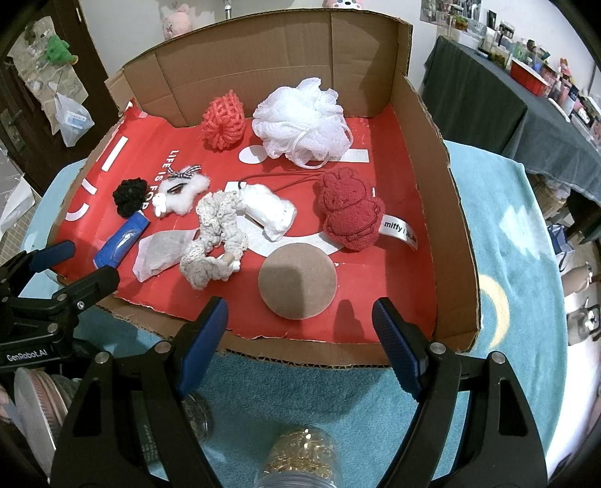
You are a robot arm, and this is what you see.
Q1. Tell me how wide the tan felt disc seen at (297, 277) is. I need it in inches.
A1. 2 inches

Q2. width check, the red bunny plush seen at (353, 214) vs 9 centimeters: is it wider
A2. no

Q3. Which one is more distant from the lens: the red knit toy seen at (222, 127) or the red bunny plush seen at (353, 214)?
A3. the red knit toy

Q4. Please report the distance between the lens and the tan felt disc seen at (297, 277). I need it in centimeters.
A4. 16 centimeters

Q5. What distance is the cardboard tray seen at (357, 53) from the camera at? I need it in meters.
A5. 0.18 meters

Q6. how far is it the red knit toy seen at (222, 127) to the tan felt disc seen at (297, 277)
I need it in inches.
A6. 7 inches

